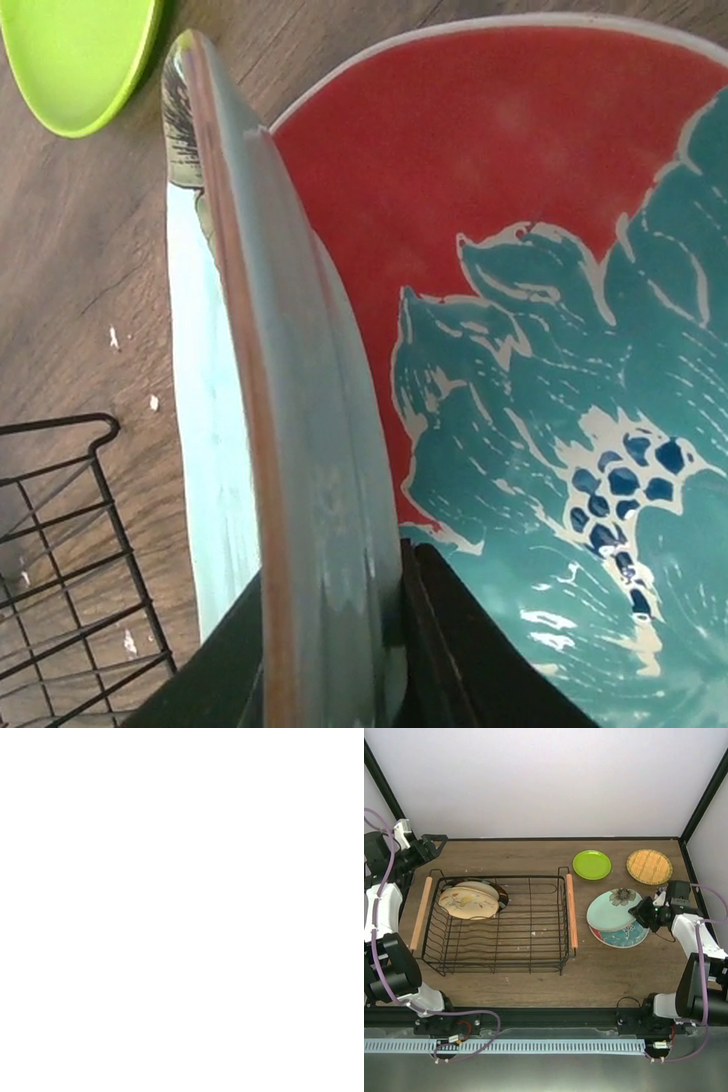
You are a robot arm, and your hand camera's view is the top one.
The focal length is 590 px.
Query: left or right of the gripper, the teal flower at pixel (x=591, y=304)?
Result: right
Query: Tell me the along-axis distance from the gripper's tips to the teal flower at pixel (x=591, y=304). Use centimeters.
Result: 6.4
